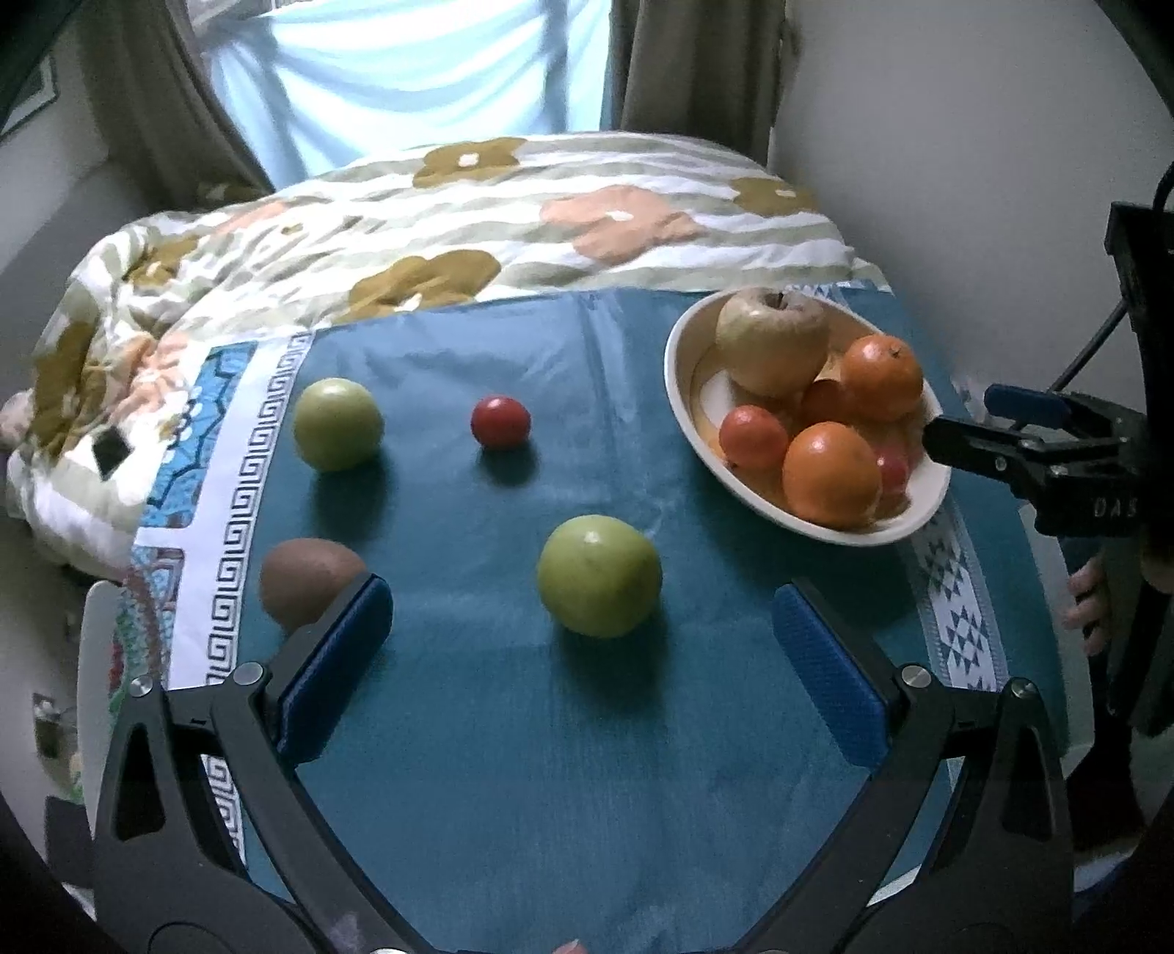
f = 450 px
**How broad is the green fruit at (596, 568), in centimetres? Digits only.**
5

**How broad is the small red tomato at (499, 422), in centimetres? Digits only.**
3

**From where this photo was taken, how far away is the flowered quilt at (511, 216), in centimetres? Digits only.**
74

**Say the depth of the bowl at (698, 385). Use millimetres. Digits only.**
277

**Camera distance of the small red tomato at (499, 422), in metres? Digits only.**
0.24

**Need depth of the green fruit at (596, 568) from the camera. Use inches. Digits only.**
7

